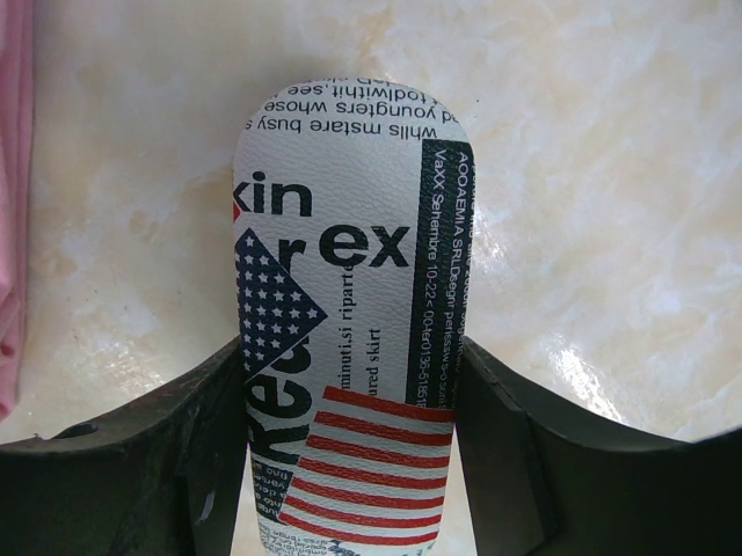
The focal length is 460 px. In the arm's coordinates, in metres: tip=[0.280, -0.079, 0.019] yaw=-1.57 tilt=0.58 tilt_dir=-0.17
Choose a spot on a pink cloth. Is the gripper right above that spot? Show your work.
Pink cloth: pixel (12, 234)
Spot straight below the gripper: (359, 343)
Offset right in the picture ≈ -0.093 m
Offset up in the picture ≈ 0.039 m
Picture right, in the arm's axes = (cos(yaw), sin(yaw)) = (cos(-1.57), sin(-1.57)) = (0.001, -1.000)
Picture up, in the arm's axes = (-sin(yaw), cos(yaw)) = (1.000, 0.001)
Move = offset right × picture right + offset up × picture up = -0.093 × (0.001, -1.000) + 0.039 × (1.000, 0.001) = (0.039, 0.093) m
Target = tip + move = (0.280, -0.079) + (0.039, 0.093) = (0.319, 0.014) m
Distance to move = √(0.039² + 0.093²) = 0.101 m
Lined up (within 0.02 m)? 0.101 ≥ 0.02, so no
